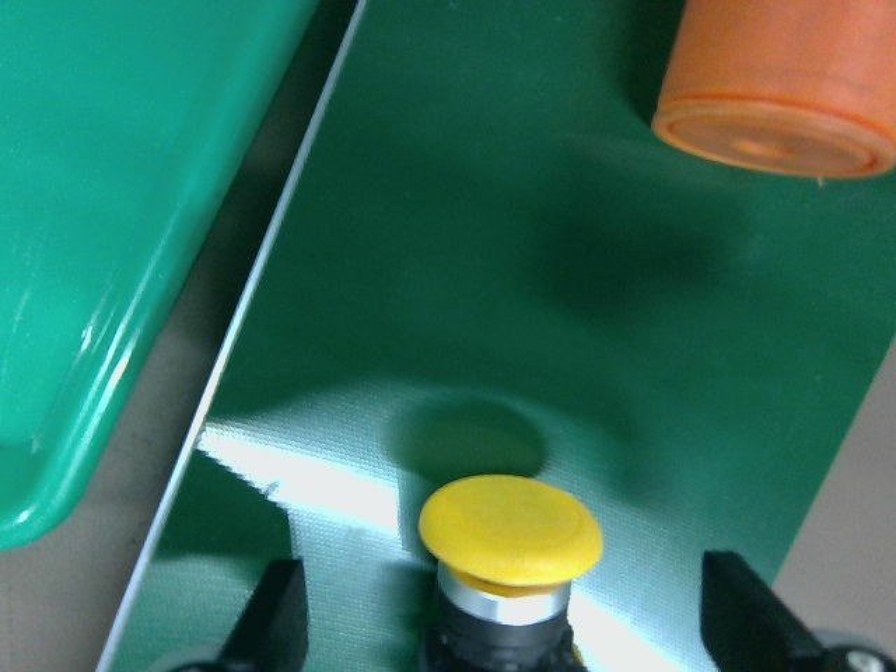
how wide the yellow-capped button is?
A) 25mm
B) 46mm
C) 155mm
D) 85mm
A)
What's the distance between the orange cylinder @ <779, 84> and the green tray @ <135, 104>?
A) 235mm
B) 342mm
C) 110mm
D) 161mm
D)
